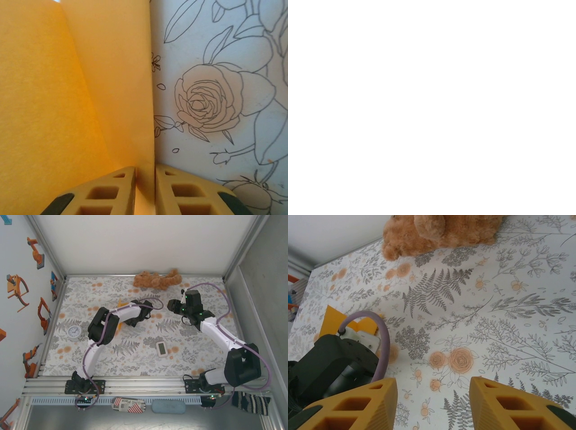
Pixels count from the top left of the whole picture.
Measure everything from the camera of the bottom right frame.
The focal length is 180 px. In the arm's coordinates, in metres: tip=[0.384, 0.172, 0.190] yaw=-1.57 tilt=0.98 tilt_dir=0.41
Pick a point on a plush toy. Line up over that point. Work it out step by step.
Plush toy: at (441, 231)
Spot straight below the gripper: (501, 392)
Error right in the picture ~ -0.032 m
Error up in the picture ~ 0.221 m
Picture right, in the arm's axes = (cos(yaw), sin(yaw)) = (cos(-1.57), sin(-1.57)) = (0.001, -1.000)
Picture up, in the arm's axes = (-sin(yaw), cos(yaw)) = (1.000, 0.001)
Move = error right * picture right + error up * picture up = -0.032 * (0.001, -1.000) + 0.221 * (1.000, 0.001) = (0.221, 0.032) m
Target = tip + move = (0.384, 0.172) + (0.221, 0.032) = (0.605, 0.204) m
Length of the move = sqrt(0.221**2 + 0.032**2) = 0.223 m
Lined up already (within 0.02 m)? 0.223 >= 0.02, so no
